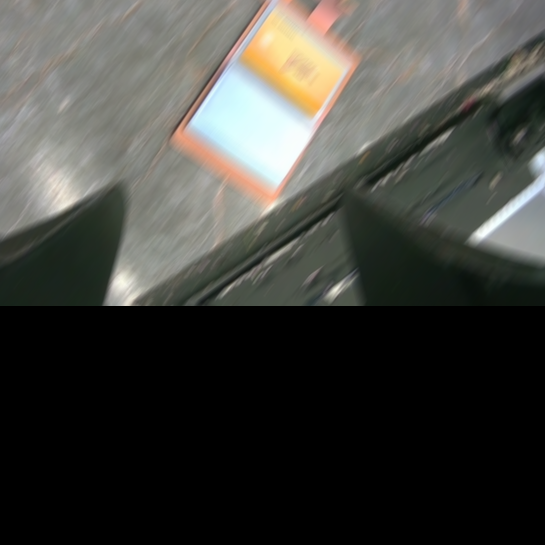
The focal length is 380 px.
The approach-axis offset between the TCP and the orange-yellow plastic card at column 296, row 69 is 17.7 centimeters.
